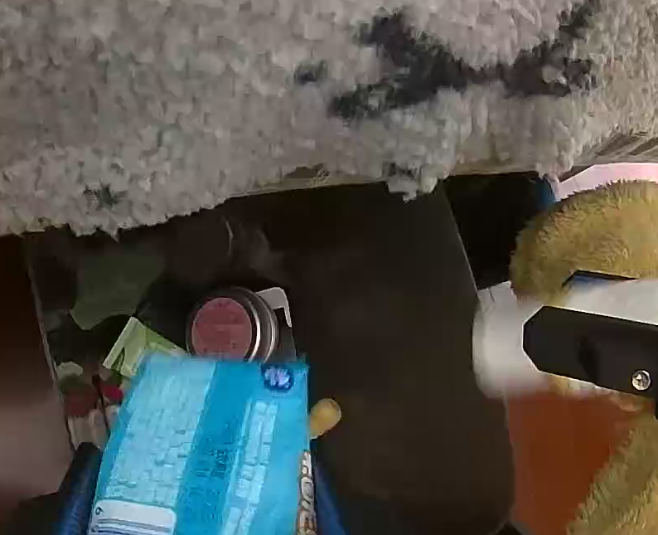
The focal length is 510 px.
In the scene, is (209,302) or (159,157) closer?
(159,157)

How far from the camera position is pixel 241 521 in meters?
0.085

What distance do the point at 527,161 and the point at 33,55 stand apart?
0.519 feet

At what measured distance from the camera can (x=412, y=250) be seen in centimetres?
27.8

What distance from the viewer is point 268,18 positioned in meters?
0.086

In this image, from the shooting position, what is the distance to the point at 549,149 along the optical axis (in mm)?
168

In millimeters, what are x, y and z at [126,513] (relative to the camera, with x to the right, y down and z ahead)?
(-35, 45, 79)

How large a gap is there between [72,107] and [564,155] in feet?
0.523

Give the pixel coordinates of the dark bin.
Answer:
(403, 390)

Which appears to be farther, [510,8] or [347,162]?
[347,162]

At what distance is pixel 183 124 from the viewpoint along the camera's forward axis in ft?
0.349

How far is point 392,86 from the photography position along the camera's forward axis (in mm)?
126

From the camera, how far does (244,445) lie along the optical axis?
0.097m

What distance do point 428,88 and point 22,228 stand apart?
11.5cm

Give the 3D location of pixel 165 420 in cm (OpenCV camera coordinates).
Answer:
(-3.3, 3.1, 9.7)

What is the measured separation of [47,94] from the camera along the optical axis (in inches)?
3.14

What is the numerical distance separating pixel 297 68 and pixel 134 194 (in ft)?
0.175

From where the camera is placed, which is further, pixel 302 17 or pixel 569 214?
pixel 569 214
